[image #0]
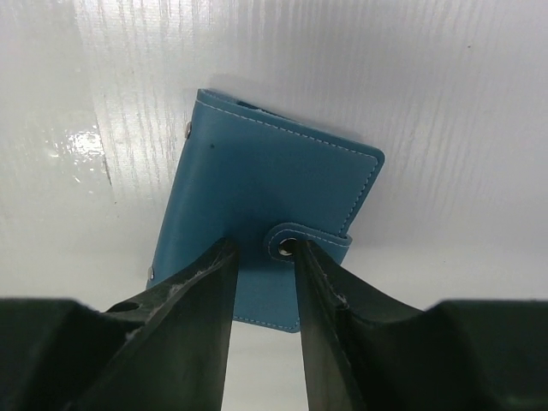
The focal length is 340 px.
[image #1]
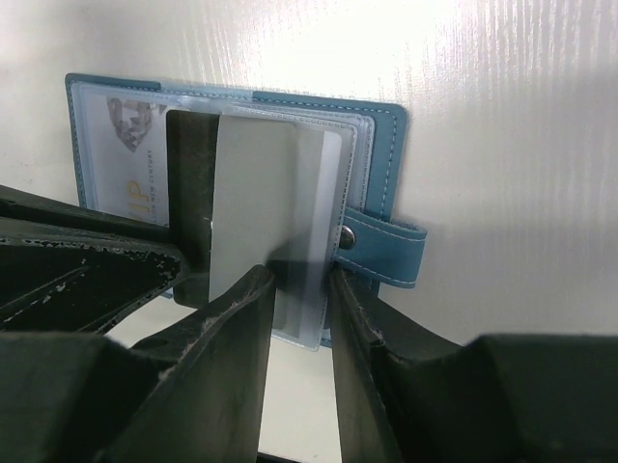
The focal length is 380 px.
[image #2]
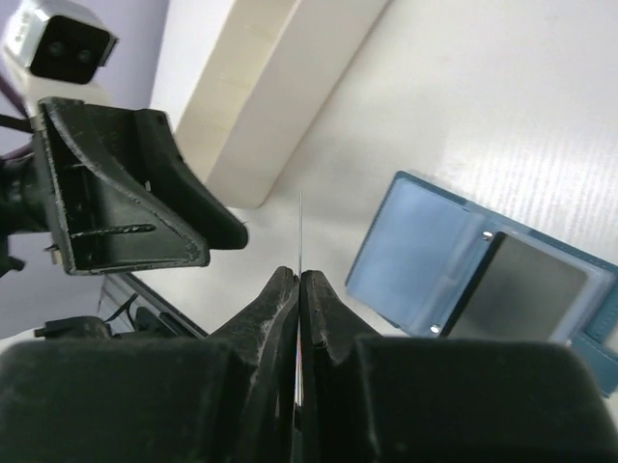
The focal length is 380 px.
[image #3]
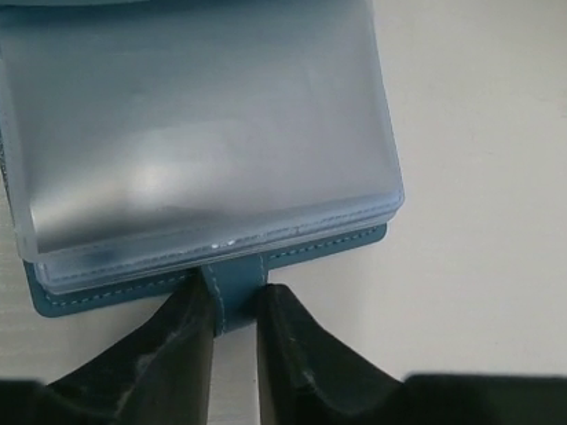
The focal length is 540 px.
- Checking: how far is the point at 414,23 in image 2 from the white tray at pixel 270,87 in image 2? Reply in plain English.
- The point at 414,23 in image 2 and the white tray at pixel 270,87 in image 2 sit about 5.0 in from each other.
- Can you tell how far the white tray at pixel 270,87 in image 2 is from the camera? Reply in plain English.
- Along the camera's viewing axis, the white tray at pixel 270,87 in image 2 is 12.4 in out.
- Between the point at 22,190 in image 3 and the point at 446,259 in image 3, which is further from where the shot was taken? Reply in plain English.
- Depth comparison of the point at 446,259 in image 3 and the point at 22,190 in image 3: the farther is the point at 446,259 in image 3.
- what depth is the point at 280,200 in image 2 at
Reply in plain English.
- The distance between the camera and the point at 280,200 in image 2 comes out to 15.5 in.
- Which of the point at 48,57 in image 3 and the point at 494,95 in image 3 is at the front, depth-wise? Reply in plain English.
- When the point at 48,57 in image 3 and the point at 494,95 in image 3 are compared by distance to the camera, the closer is the point at 48,57 in image 3.
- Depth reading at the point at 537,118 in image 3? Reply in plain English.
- The distance between the camera and the point at 537,118 in image 3 comes out to 7.4 in.
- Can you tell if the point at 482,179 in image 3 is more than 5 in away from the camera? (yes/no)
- Yes
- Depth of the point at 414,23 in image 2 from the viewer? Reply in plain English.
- The picture puts the point at 414,23 in image 2 at a depth of 11.9 in.
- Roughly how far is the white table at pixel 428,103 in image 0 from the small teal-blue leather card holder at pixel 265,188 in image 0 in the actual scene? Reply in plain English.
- The estimated distance from the small teal-blue leather card holder at pixel 265,188 in image 0 to the white table at pixel 428,103 in image 0 is 3.4 in.
